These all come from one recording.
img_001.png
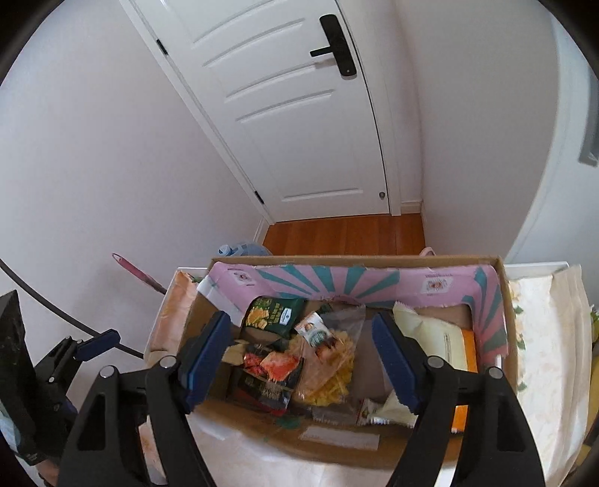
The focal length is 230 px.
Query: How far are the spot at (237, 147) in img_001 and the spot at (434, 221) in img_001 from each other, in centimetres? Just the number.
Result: 99.2
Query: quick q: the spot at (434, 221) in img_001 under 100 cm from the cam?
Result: yes
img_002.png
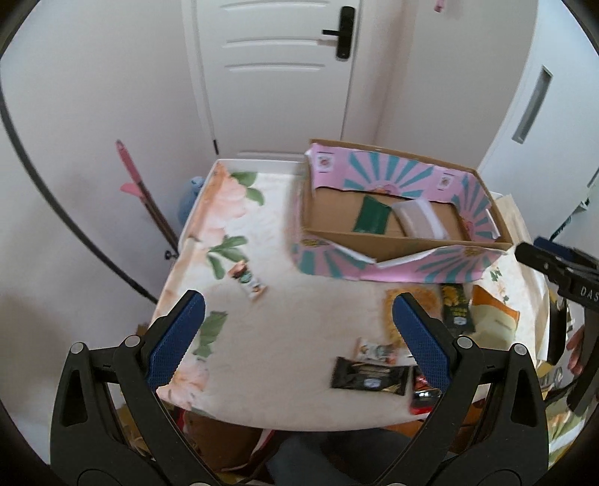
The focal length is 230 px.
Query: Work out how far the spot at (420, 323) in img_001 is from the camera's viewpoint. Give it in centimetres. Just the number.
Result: 18.0
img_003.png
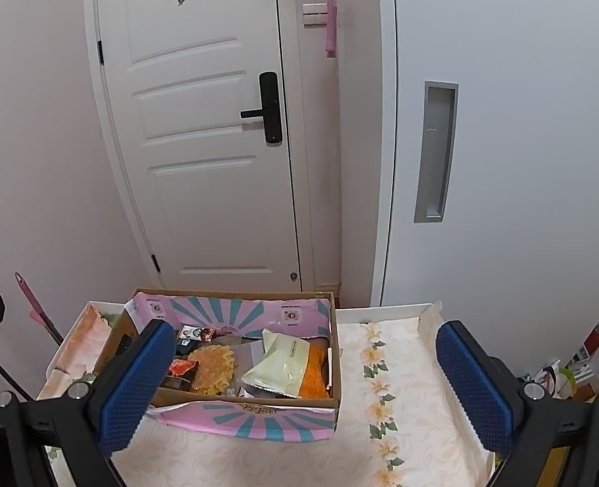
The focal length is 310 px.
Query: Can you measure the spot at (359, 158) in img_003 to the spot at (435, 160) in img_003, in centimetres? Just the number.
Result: 24.1
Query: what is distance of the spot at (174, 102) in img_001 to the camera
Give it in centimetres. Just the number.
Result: 77.2
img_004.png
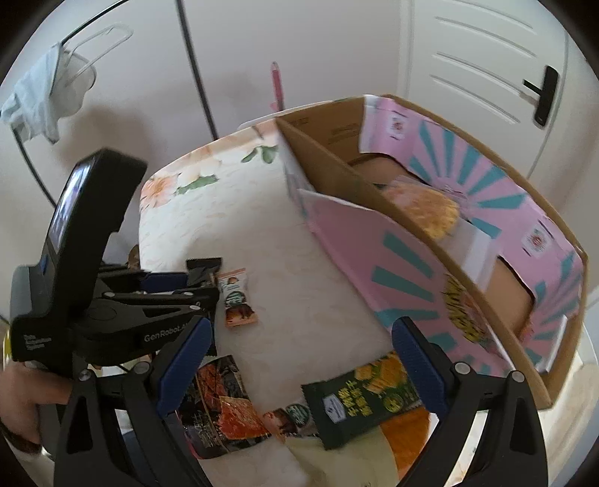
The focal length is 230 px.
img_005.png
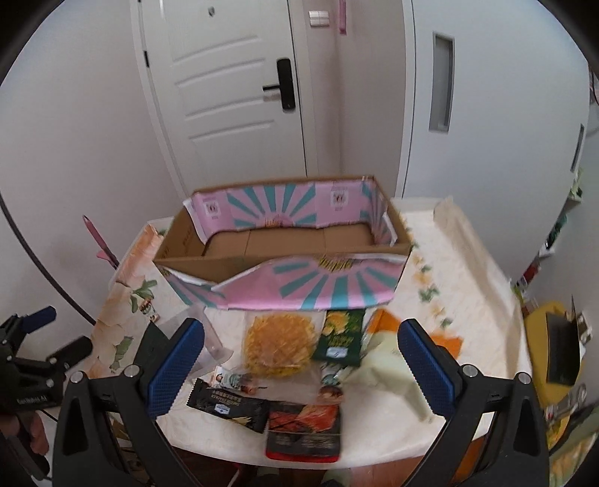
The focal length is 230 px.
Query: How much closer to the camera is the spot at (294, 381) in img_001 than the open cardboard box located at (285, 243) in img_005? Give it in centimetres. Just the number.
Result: 18.1
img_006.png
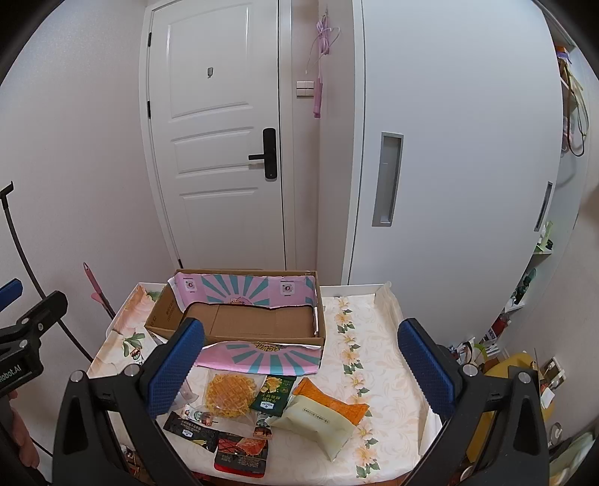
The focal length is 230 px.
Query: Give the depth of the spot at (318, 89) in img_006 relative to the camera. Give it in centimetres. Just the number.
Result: 58.0
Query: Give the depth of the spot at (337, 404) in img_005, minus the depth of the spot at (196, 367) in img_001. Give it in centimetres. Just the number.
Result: 13.8
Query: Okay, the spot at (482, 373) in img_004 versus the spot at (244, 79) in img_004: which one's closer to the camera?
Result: spot at (482, 373) in img_004
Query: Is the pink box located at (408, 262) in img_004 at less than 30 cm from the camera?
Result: yes
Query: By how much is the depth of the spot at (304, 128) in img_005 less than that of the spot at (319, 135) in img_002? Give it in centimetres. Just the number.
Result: 20.0
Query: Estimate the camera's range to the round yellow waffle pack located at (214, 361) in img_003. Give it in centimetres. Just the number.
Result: 39.9
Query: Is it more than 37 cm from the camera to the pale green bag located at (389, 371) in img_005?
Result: no
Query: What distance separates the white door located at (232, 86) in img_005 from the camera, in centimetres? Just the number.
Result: 84.6
